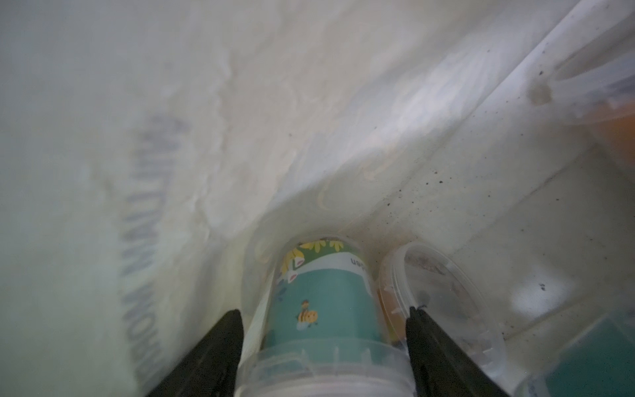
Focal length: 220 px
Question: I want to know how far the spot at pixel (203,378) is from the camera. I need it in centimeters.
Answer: The spot at pixel (203,378) sits about 6.4 cm away.

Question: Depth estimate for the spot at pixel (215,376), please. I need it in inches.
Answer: Estimated at 2.8 in.

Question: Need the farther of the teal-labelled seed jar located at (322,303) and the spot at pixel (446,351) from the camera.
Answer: The teal-labelled seed jar located at (322,303) is further away.

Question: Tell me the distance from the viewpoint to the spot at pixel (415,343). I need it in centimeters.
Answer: It's about 8.0 cm away.

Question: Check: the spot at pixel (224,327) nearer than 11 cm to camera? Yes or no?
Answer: yes

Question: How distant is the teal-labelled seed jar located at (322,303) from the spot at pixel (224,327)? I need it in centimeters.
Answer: ~3.8 cm

